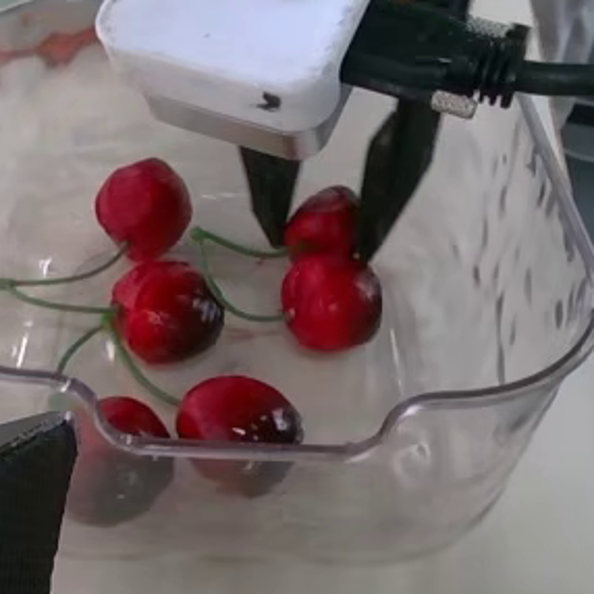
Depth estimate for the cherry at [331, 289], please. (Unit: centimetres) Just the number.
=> 23.5
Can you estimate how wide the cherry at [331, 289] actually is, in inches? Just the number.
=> 1.1
